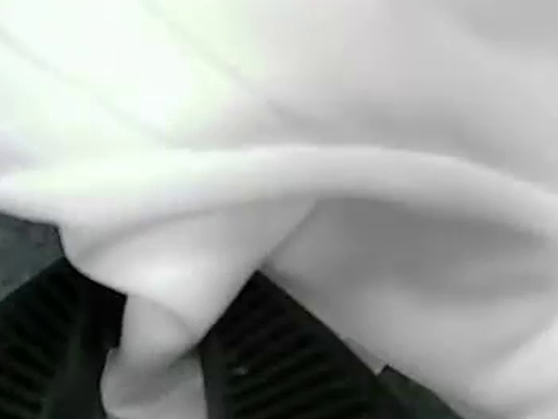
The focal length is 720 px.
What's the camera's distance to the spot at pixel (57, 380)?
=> 3.7 in
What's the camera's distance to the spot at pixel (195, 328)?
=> 4.0 in
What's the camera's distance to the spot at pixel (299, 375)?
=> 3.8 in
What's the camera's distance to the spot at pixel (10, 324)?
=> 3.9 in
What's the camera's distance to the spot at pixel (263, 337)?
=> 4.0 in
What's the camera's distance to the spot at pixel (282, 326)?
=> 4.1 in
